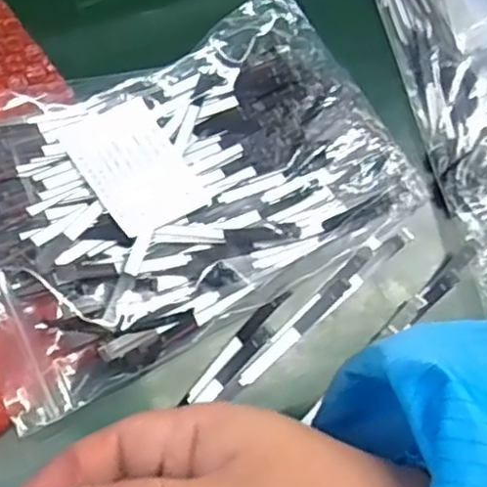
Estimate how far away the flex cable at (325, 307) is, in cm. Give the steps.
Edge pixels: (239, 383), (404, 228)
Actual size: about 11.2 cm
Size in pixels = sqrt((404 - 239)^2 + (383 - 228)^2) = 226 px
Focal length: about 670 px
Distance = focal length * actual size / size in pixels = 670 * 11.2 / 226 = 33.2 cm
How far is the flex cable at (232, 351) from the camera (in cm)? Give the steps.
Edge pixels: (287, 292), (196, 402)
Actual size: about 6.8 cm
Size in pixels = sqrt((287 - 196)^2 + (402 - 292)^2) = 143 px
Distance = focal length * actual size / size in pixels = 670 * 6.8 / 143 = 31.9 cm
